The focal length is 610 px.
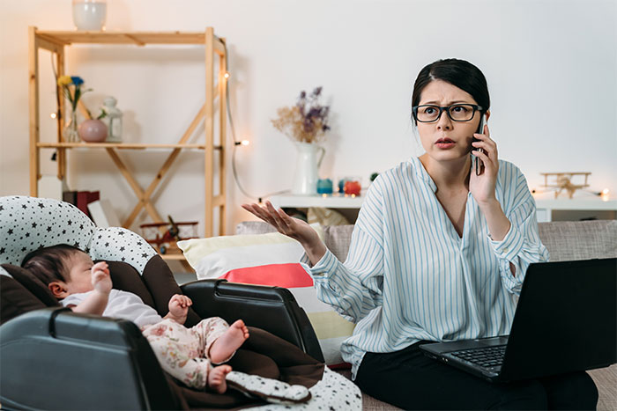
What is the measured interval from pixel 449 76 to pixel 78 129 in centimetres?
225

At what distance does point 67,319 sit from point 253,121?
2419 millimetres

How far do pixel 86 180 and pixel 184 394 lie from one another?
2.64 m

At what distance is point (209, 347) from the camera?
1167 mm

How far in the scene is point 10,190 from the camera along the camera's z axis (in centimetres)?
338

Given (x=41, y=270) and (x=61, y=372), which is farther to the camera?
(x=41, y=270)

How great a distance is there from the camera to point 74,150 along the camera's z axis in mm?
3379

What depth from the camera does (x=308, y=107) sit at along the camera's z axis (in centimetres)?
319

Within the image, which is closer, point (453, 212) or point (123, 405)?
point (123, 405)

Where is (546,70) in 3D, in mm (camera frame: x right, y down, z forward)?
(1234, -698, 3176)

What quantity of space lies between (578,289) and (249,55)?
8.14 feet

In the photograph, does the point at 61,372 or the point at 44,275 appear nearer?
the point at 61,372

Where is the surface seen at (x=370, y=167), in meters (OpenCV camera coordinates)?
(0.33, -0.20, 3.25)

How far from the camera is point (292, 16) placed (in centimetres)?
324

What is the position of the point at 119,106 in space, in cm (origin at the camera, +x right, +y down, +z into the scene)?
(-104, -55, 336)

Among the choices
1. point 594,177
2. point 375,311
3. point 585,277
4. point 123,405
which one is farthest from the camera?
point 594,177

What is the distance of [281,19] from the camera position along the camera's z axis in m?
3.24

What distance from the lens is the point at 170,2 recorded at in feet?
10.7

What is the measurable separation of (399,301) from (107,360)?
0.78 metres

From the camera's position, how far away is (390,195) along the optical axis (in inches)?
61.3

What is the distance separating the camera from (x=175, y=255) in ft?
9.87

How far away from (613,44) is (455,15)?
0.83m

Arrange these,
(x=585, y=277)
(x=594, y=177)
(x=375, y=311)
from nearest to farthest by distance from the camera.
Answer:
(x=585, y=277), (x=375, y=311), (x=594, y=177)
